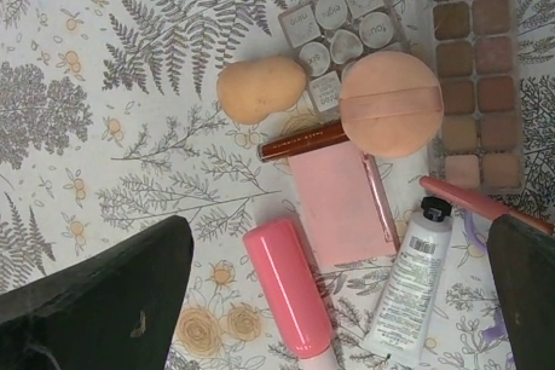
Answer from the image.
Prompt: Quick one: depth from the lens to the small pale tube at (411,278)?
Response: It's about 0.307 m away.

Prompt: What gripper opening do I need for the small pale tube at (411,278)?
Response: 0.030 m wide.

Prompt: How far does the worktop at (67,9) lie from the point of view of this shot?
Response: Roughly 0.377 m from the viewpoint.

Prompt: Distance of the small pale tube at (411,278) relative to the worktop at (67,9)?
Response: Looks like 0.308 m.

